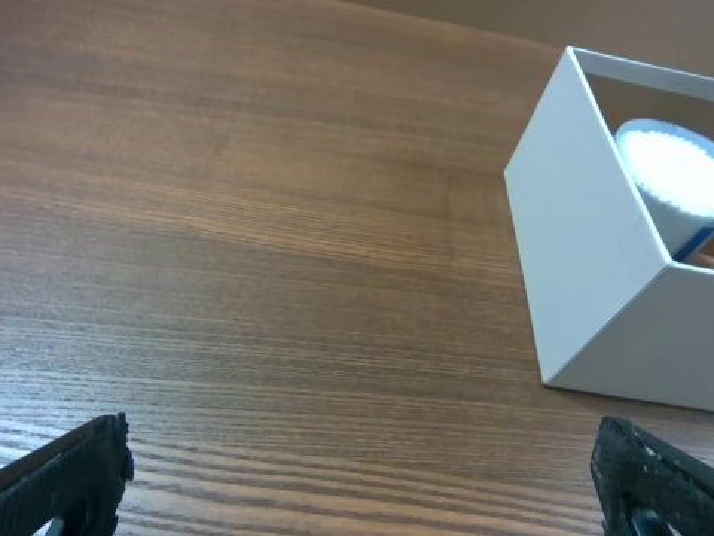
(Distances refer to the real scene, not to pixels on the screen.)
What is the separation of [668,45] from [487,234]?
0.425 metres

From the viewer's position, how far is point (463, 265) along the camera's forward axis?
0.306m

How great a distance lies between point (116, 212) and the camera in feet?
0.947

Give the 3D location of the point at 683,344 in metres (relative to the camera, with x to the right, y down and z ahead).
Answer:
(0.149, 0.035, 0.216)

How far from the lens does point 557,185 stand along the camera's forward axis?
27.9 centimetres

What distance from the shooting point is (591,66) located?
11.92 inches

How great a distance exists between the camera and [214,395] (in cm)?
22.7

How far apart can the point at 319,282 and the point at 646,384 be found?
0.182 m

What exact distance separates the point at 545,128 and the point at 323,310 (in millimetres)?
185

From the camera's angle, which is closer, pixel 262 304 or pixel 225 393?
pixel 225 393

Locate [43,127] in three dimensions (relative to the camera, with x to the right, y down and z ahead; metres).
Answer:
(-0.211, -0.095, 0.326)

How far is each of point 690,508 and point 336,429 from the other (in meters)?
0.173

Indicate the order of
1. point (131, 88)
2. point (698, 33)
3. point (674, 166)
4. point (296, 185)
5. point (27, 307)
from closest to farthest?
point (27, 307)
point (674, 166)
point (296, 185)
point (131, 88)
point (698, 33)

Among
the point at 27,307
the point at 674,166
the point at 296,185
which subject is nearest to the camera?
the point at 27,307

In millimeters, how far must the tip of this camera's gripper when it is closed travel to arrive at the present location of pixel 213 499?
134

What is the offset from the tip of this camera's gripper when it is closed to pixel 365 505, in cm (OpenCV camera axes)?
(0.3, 6.8, 11.1)

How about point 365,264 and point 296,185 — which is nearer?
point 365,264

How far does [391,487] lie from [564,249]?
0.152 meters

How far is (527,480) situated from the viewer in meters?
0.224

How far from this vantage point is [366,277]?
11.32 inches

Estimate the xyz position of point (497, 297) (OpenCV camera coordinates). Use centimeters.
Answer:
(8.6, 1.8, 29.4)

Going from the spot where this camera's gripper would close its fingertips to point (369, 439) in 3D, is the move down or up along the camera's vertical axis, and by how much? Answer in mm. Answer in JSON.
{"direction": "down", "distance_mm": 46}

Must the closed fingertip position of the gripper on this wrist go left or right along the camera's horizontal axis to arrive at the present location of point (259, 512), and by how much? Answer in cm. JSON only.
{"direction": "left", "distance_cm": 4.1}

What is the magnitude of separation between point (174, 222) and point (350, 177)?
4.82 inches

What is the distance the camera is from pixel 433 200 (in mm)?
342

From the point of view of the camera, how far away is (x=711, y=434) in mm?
255

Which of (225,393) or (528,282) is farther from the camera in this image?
(528,282)
